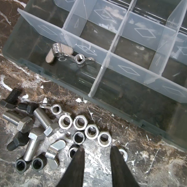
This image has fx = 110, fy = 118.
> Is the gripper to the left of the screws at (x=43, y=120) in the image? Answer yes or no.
no
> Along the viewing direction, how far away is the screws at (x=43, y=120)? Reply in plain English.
The depth is 17.8 centimetres.
